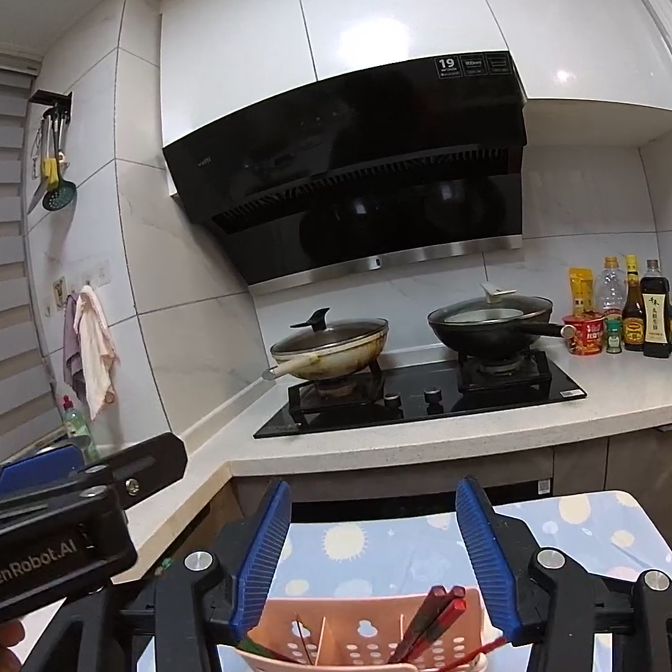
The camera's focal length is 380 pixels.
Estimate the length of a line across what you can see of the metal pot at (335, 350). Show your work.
Actual size: about 28.3 cm
Opposite edges: (277, 343), (384, 346)
Apparent size = sqrt((384 - 277)^2 + (346 - 343)^2) = 107 px
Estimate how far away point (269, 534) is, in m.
0.099
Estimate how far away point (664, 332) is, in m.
0.788
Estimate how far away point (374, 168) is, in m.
0.801
